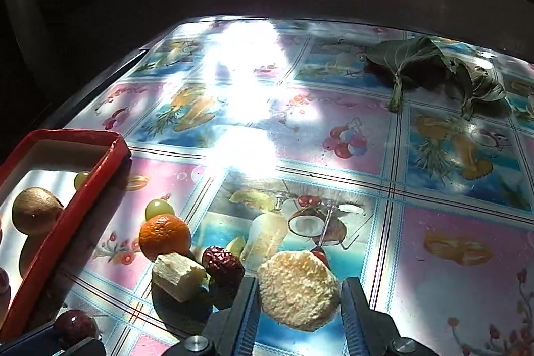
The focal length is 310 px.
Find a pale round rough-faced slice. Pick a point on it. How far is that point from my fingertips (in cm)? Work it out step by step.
Where the fingertips would meet: pixel (300, 294), depth: about 12.9 cm
Pale round rough-faced slice: pixel (298, 289), depth: about 11.5 cm
Ahead = object depth - fingertip depth = 11.5 - 12.9 = -1.4 cm
Right of the fingertips: about -0.1 cm
Down from the fingertips: about -0.6 cm
Straight-line distance = sqrt(ahead^2 + right^2 + down^2) = sqrt((-1.4)^2 + (-0.1)^2 + (-0.6)^2) = 1.5 cm
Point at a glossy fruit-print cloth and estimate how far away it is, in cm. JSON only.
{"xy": [454, 281], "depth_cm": 18.7}
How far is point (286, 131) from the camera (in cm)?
29.2
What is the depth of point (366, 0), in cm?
99.1
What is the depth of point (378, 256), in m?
0.203
